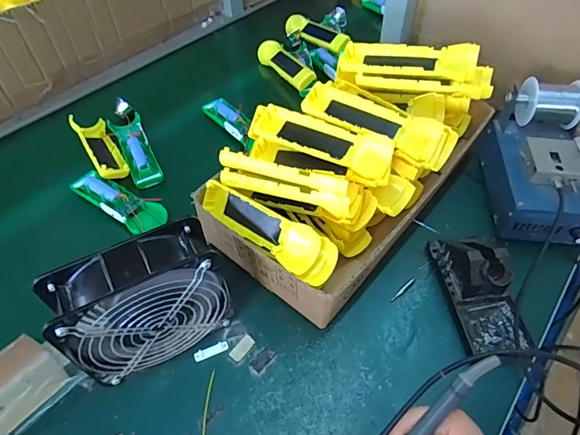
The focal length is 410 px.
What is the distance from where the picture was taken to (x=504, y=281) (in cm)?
44.1

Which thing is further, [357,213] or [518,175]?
[518,175]

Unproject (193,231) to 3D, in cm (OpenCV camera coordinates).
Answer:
(-9.4, 1.4, 40.5)

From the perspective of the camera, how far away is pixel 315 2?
1330 millimetres

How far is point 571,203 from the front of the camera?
0.488 m

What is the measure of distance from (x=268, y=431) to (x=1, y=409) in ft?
0.887

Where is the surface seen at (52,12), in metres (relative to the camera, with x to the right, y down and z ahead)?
(-0.414, -0.359, 0.736)

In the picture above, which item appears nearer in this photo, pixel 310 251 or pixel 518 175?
pixel 310 251

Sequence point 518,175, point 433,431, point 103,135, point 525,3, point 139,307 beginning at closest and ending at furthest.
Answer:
point 433,431
point 139,307
point 518,175
point 525,3
point 103,135

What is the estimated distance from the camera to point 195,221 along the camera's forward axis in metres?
0.404

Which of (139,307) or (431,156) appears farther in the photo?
(431,156)

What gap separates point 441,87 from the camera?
19.13 inches

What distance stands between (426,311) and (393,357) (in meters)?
0.073

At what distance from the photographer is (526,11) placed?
60.2 centimetres

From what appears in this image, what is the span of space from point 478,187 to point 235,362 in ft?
1.394

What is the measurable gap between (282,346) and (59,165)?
559 mm

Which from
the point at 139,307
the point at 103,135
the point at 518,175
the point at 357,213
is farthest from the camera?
the point at 103,135

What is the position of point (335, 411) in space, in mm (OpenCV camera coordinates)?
(47, 201, 418)

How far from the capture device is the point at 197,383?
43.9cm

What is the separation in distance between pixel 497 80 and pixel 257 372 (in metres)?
0.626

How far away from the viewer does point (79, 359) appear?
37.6cm

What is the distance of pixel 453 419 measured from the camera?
323 millimetres

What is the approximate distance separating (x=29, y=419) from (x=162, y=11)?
79.8cm
